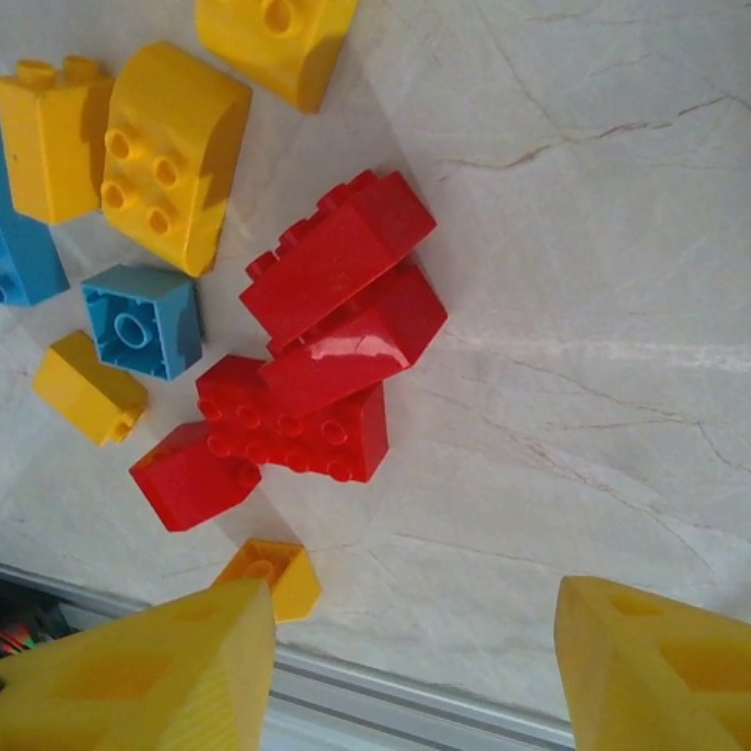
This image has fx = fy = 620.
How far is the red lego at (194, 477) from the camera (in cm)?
24.4
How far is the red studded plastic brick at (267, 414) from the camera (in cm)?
21.2
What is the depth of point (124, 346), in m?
0.22
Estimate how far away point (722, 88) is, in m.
0.13
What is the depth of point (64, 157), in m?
0.18
